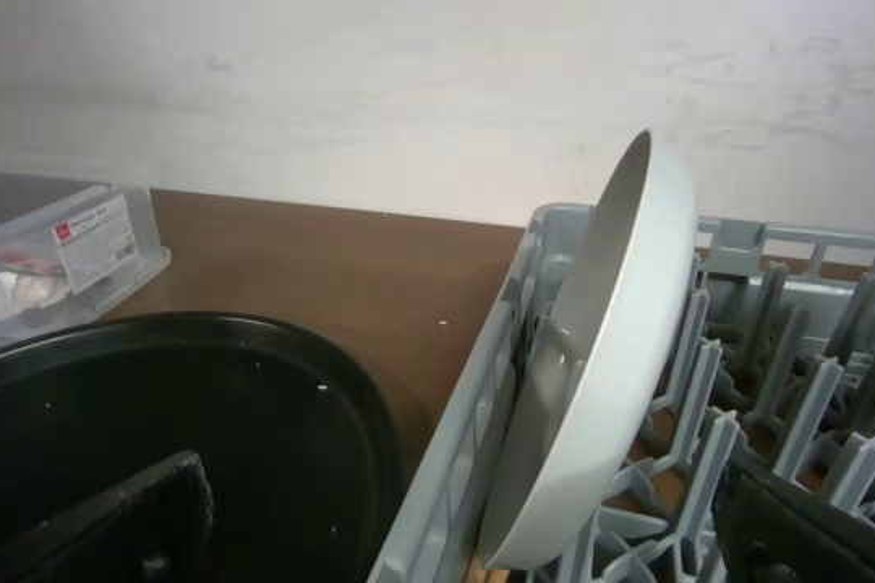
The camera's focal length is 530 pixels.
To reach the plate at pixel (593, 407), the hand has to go right.
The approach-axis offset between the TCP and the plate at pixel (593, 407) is 4.6 cm.
